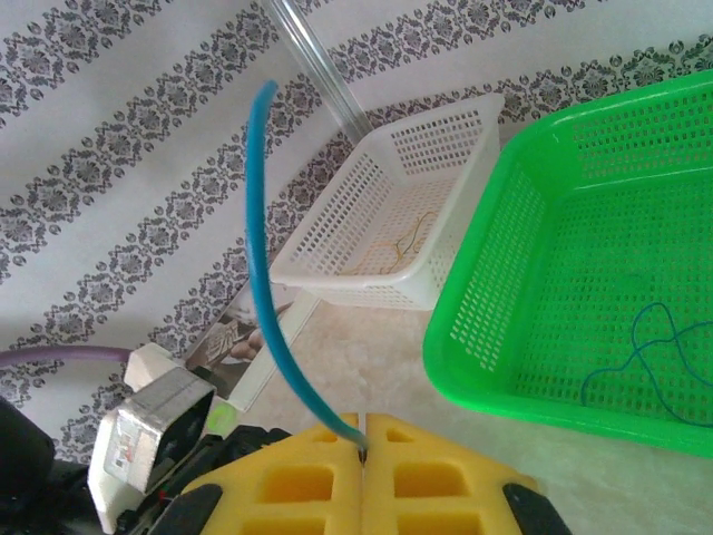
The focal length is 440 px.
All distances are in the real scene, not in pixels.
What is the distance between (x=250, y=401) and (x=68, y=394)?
0.286 metres

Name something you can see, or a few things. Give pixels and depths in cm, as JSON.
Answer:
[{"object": "green basket", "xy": [524, 280], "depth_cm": 47.1}]

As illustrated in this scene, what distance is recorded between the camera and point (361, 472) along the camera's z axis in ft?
0.223

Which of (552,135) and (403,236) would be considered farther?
(403,236)

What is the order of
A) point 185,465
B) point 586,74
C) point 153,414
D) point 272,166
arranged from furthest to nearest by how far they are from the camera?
point 272,166 > point 586,74 > point 185,465 > point 153,414

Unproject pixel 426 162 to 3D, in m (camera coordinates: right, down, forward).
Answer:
(0.117, -0.185, 0.737)

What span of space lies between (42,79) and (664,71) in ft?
2.524

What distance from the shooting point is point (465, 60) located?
636 mm

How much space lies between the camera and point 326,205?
2.257ft

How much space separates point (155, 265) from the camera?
2.293ft

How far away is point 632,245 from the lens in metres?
0.439

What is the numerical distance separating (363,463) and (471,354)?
13.68 inches

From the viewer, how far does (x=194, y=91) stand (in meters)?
0.696

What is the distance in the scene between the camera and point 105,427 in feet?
0.610

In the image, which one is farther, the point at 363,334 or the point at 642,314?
the point at 363,334

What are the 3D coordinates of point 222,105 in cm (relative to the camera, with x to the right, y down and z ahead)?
(-22.4, -27.8, 72.7)

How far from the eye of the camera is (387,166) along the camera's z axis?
76.8 cm

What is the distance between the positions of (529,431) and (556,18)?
47.0 cm
